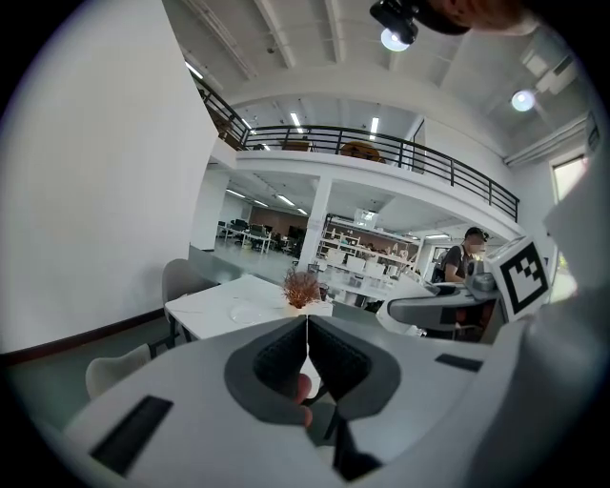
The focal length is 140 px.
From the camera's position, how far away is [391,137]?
2.522m

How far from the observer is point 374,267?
256.3 centimetres

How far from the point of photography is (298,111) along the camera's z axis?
14.674 feet

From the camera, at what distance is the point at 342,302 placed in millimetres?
3126

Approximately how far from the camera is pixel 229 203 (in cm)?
605.6

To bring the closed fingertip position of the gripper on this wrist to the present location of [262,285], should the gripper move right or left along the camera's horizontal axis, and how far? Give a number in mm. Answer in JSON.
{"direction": "left", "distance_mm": 323}

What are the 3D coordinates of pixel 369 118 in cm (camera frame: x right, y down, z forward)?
(222.9, -440.2, 388.8)

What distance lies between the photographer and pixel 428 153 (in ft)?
8.252

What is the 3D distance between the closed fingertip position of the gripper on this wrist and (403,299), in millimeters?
119

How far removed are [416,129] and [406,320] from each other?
609.6cm

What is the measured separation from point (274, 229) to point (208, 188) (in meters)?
3.239

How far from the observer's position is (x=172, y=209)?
3.319 feet

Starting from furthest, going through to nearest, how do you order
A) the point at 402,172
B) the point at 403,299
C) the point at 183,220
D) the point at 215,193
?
the point at 215,193 > the point at 402,172 > the point at 183,220 > the point at 403,299

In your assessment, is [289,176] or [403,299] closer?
[403,299]

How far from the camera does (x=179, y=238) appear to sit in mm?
1140

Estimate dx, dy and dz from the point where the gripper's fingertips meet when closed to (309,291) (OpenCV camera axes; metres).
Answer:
(0.008, 0.174, 0.557)

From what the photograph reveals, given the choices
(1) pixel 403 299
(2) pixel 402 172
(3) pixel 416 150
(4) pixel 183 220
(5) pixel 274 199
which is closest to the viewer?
(1) pixel 403 299

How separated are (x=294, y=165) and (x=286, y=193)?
108.99 inches

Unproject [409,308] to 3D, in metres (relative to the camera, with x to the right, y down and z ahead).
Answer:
(0.118, 0.074, 0.136)

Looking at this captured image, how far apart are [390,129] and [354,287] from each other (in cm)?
541.5

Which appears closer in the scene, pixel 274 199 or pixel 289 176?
pixel 289 176

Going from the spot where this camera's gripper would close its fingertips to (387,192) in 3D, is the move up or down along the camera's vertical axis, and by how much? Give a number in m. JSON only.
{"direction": "up", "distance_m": 1.057}

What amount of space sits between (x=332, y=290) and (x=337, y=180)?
7.767 feet

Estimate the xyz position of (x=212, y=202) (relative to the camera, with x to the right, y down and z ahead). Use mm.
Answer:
(-3097, -1357, 4186)

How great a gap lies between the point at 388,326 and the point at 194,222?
5.038 m

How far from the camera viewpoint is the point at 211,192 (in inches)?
159.39

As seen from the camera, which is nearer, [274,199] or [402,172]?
[402,172]
